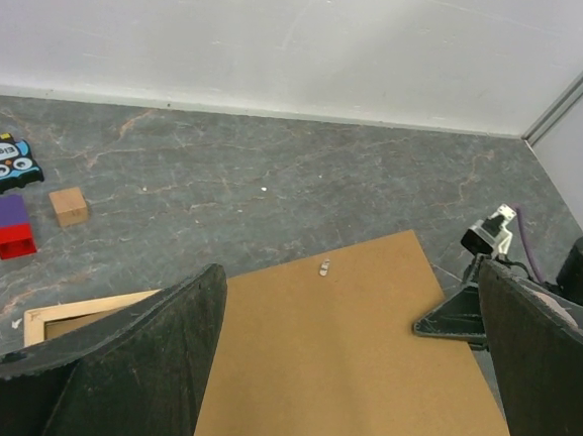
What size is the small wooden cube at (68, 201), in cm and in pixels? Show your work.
Physical size ≈ 4.2 cm
Edge pixels: (64, 189), (76, 224)
Size in pixels = √((76 - 64)² + (224 - 189)²) = 37 px
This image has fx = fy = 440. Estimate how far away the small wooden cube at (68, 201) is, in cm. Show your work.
Depth = focal length × physical size / size in pixels = 440 × 4.2 / 37 = 49.9 cm
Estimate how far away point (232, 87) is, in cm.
68.9
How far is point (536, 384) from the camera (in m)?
0.10
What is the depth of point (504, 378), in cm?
12.4
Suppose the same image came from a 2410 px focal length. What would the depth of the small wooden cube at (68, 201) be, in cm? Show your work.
Depth = focal length × physical size / size in pixels = 2410 × 4.2 / 37 = 273.6 cm
